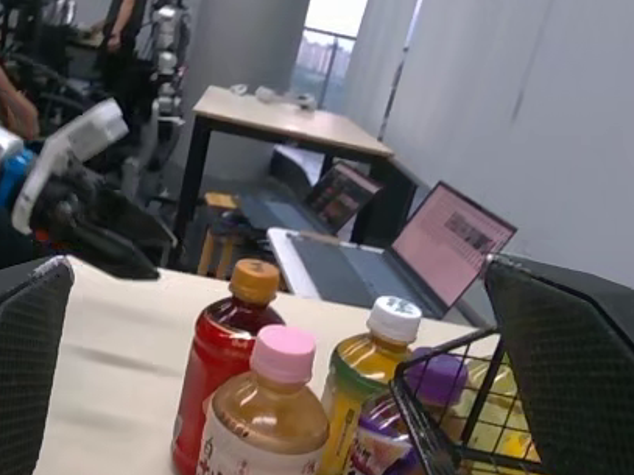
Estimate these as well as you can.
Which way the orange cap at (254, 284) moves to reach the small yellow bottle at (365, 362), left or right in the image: right.
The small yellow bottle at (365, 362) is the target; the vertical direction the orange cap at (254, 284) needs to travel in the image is down.
